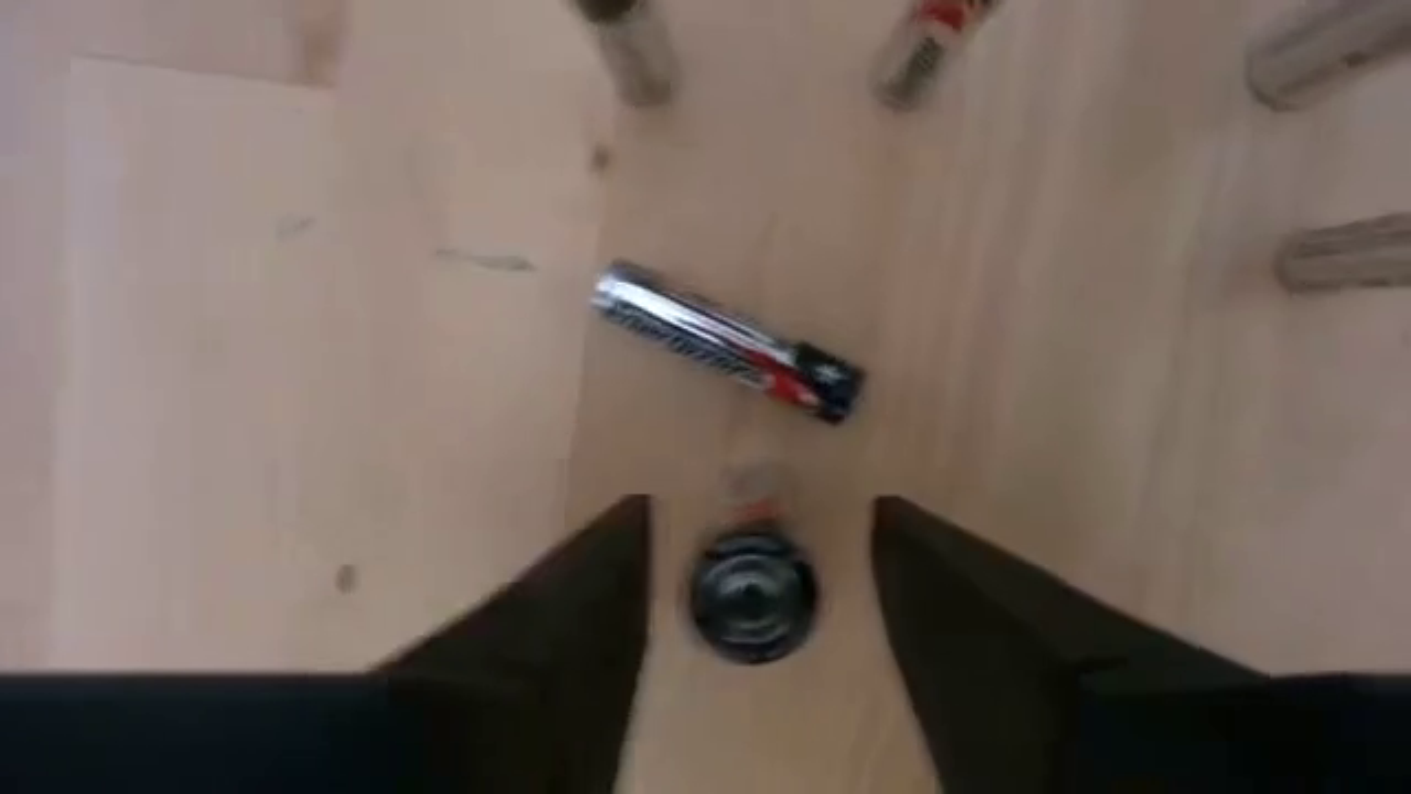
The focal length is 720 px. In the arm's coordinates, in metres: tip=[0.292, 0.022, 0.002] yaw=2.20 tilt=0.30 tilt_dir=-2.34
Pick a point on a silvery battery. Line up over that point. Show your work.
Silvery battery: at (1354, 254)
Spot straight below the gripper: (775, 510)
Offset right in the image ≈ 0.091 m
Offset up in the image ≈ 0.042 m
Image right, in the arm's axes = (cos(yaw), sin(yaw)) = (cos(2.20), sin(2.20)) = (-0.589, 0.808)
Image up, in the arm's axes = (-sin(yaw), cos(yaw)) = (-0.808, -0.589)
Move = offset right × image right + offset up × image up = 0.091 × (-0.589, 0.808) + 0.042 × (-0.808, -0.589) = (-0.088, 0.049) m
Goal = tip + move = (0.292, 0.022) + (-0.088, 0.049) = (0.204, 0.071) m
Length of the move = √((-0.088)² + 0.049²) = 0.101 m
Lined up already (within 0.02 m)? 0.101 ≥ 0.02, so no
